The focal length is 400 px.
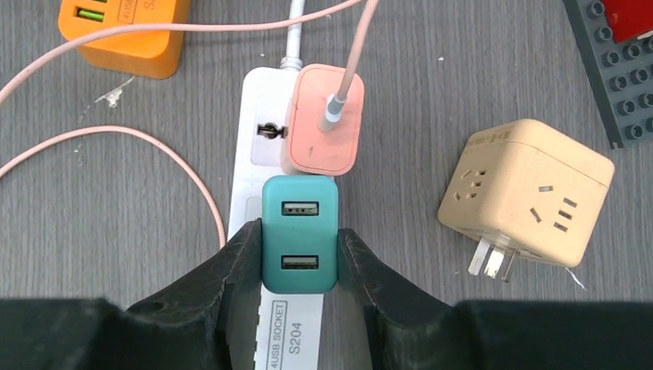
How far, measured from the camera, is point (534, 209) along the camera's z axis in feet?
0.628

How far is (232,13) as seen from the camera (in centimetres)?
22.4

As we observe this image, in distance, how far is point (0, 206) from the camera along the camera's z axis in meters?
0.195

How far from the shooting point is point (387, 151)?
0.783 ft

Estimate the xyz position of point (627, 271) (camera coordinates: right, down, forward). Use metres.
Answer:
(0.195, 0.056, 0.268)

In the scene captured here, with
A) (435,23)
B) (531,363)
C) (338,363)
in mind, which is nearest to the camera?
(531,363)

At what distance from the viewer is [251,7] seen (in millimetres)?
226

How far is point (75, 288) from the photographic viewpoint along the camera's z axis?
20.1 cm

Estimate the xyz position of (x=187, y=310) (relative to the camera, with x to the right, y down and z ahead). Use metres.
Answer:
(-0.025, 0.022, 0.070)

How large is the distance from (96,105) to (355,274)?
181mm

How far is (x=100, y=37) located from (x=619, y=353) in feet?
0.653

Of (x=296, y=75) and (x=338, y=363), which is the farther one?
(x=338, y=363)

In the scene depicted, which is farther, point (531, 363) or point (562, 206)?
point (562, 206)

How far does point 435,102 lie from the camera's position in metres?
0.246

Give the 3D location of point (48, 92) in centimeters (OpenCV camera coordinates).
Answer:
(-14.5, -4.8, 20.2)

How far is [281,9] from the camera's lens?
230mm

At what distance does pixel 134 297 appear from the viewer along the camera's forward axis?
0.677 feet

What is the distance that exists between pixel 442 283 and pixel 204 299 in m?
0.191

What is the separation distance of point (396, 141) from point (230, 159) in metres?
0.097

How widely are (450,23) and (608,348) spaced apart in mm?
250

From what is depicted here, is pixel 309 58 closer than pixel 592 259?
Yes

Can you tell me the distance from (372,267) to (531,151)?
0.128 m

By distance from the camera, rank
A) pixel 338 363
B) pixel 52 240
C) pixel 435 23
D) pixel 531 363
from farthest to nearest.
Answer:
pixel 435 23 > pixel 338 363 > pixel 52 240 > pixel 531 363
